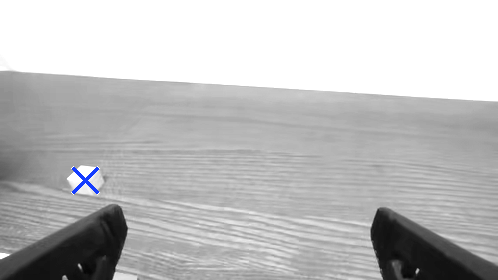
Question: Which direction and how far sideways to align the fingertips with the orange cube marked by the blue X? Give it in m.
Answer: 0.206 m to the left

